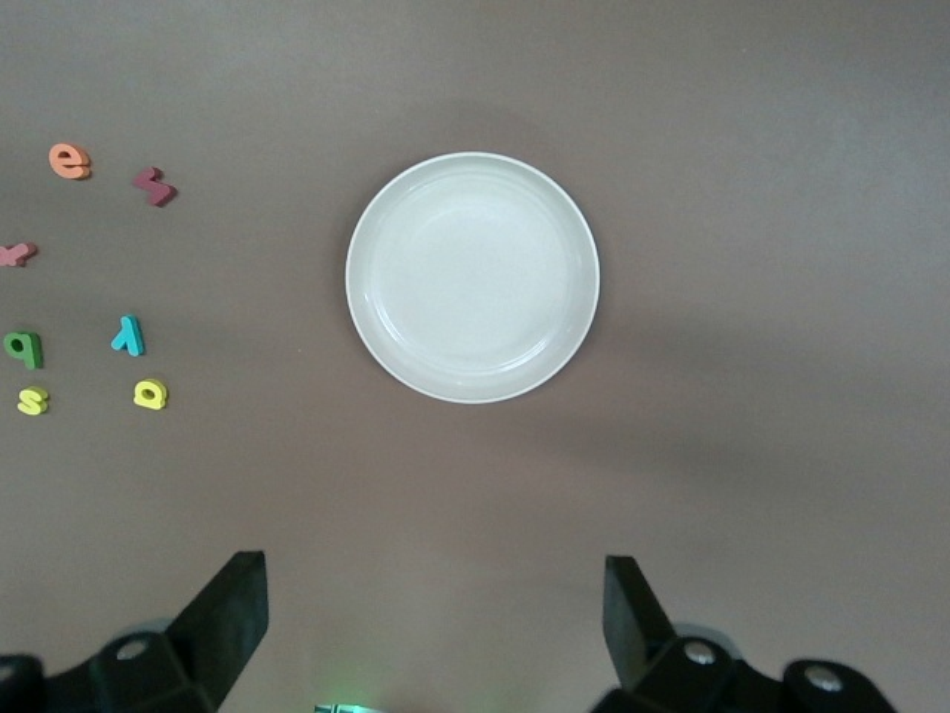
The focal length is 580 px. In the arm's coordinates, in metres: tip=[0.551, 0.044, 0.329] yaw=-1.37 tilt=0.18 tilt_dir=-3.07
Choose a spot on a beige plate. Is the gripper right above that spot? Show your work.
Beige plate: pixel (472, 277)
Spot straight below the gripper: (470, 314)
Offset right in the picture: about 0.002 m
Offset up in the picture: about 0.031 m
Picture right, in the arm's axes = (cos(yaw), sin(yaw)) = (cos(-1.37), sin(-1.37)) = (0.199, -0.980)
Picture up, in the arm's axes = (-sin(yaw), cos(yaw)) = (0.980, 0.199)
Move = offset right * picture right + offset up * picture up = 0.002 * (0.199, -0.980) + 0.031 * (0.980, 0.199) = (0.031, 0.004) m
Target = tip + move = (0.551, 0.044) + (0.031, 0.004) = (0.582, 0.048) m
Distance to move = sqrt(0.031^2 + 0.004^2) = 0.031 m
Lined up (within 0.02 m)? 0.031 >= 0.02, so no
